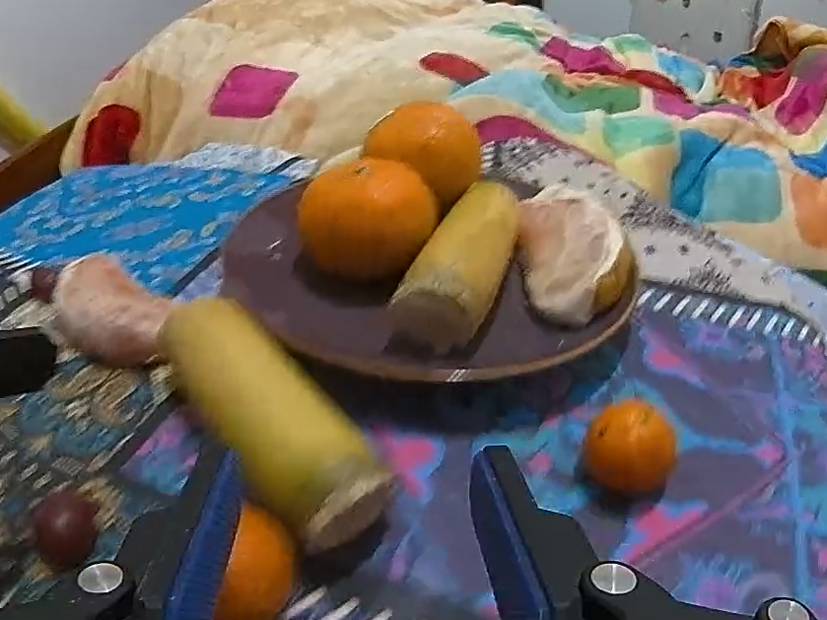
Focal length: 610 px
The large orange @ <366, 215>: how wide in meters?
0.062 meters
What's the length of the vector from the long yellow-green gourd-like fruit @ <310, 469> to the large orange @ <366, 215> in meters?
0.127 meters
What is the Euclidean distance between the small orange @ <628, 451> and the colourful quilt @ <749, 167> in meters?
0.482 meters
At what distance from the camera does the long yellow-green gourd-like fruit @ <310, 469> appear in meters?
0.164 meters
